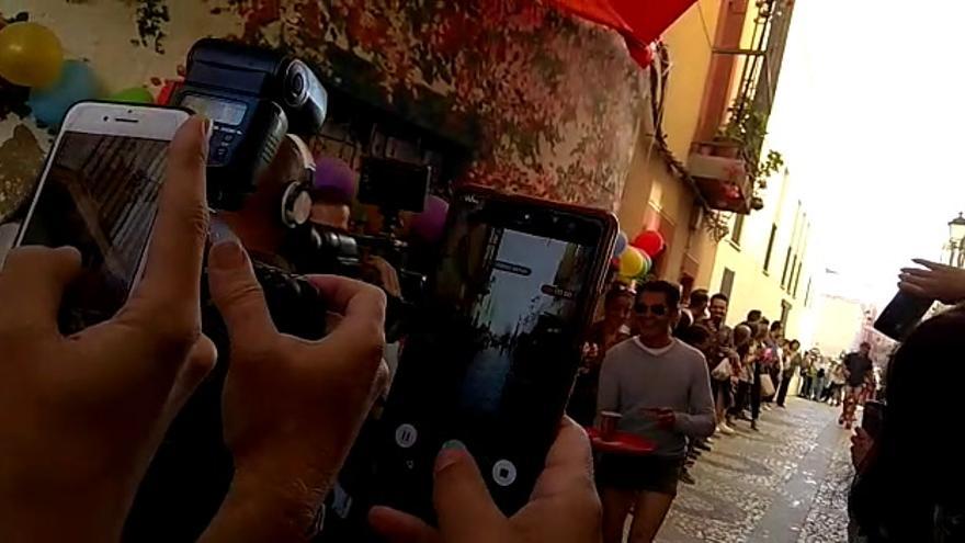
At its longest, the black smartphone at 492,346 measures roughly 164 millimeters.
The breadth of the black smartphone at 492,346 is about 80 millimeters.
The z-distance from the camera to the black smartphone at 492,346 is 684 millimeters.
